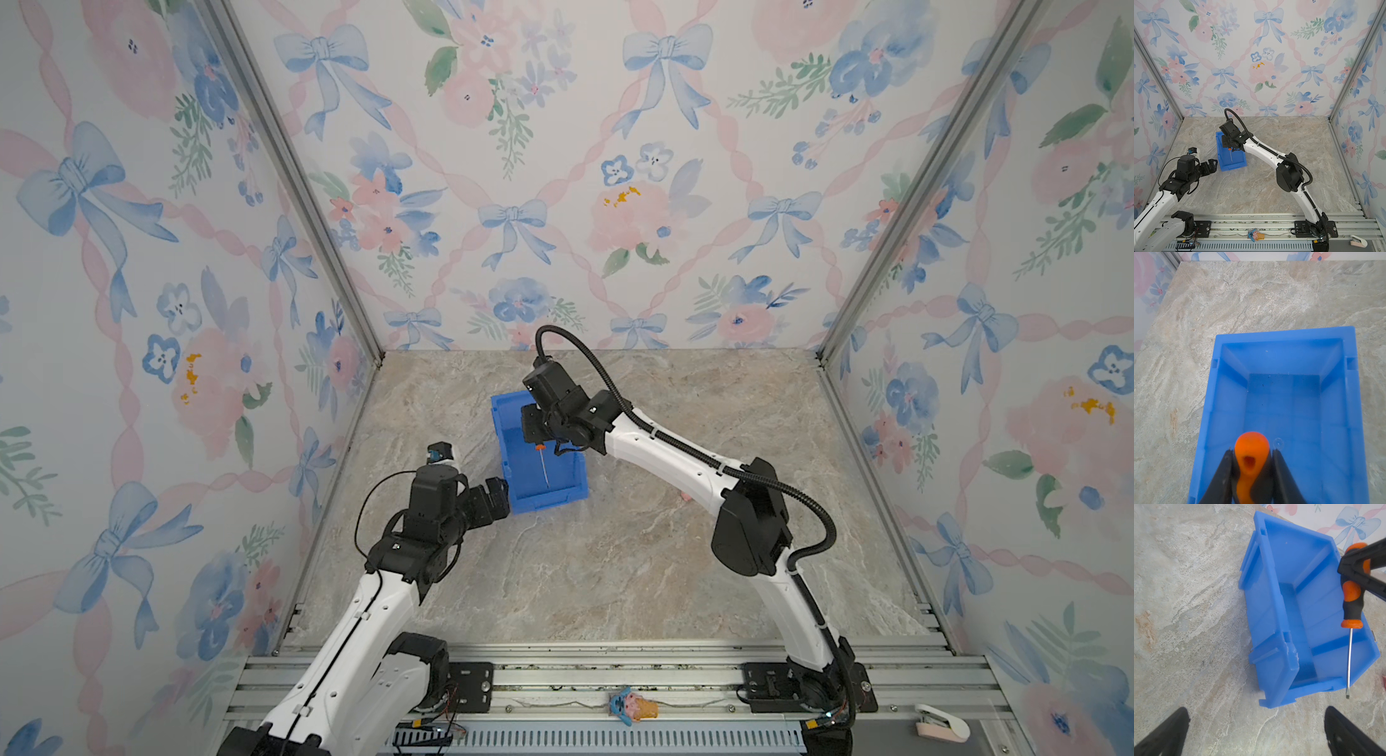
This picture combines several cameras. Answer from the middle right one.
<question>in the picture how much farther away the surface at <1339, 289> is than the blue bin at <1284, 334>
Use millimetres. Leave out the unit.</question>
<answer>116</answer>
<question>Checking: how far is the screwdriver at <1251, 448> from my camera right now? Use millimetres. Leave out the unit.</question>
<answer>78</answer>
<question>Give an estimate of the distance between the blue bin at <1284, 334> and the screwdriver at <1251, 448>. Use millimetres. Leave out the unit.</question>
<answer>117</answer>
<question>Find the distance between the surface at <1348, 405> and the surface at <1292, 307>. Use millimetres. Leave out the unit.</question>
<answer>224</answer>
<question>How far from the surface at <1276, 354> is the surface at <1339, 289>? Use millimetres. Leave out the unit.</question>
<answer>199</answer>
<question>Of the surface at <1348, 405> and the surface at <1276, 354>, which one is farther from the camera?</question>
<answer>surface at <1276, 354></answer>
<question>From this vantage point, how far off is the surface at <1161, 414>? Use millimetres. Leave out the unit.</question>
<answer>301</answer>
